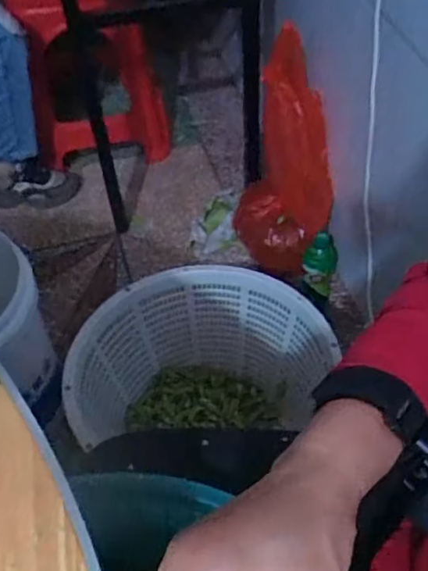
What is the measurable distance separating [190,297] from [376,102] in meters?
0.480

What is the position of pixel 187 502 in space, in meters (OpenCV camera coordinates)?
(-0.021, 0.168, 0.452)

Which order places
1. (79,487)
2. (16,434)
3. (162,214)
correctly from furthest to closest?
(162,214) → (79,487) → (16,434)

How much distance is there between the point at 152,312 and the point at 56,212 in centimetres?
80.7

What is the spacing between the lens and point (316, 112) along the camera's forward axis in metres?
1.293

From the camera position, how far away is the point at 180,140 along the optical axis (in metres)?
2.061

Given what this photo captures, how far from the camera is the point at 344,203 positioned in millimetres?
1438

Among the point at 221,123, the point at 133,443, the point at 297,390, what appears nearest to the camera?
the point at 133,443

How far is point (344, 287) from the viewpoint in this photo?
4.822 ft

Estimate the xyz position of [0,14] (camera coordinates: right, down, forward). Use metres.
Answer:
(-0.495, -0.627, 1.469)

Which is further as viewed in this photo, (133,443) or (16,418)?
(133,443)

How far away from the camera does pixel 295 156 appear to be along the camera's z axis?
4.402 ft

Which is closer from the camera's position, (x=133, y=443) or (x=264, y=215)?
(x=133, y=443)

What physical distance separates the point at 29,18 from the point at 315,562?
1588 mm

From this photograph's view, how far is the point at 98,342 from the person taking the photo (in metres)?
1.072

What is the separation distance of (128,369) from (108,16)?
0.809 meters

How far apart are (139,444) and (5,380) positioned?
20.5 centimetres

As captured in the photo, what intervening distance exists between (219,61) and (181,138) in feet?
1.730

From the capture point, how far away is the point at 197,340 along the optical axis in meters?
1.212

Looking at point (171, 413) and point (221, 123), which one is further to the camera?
point (221, 123)

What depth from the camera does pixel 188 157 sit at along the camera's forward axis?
74.31 inches

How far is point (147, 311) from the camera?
3.713 feet

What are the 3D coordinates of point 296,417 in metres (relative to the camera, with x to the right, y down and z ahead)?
(0.162, 0.259, 1.152)
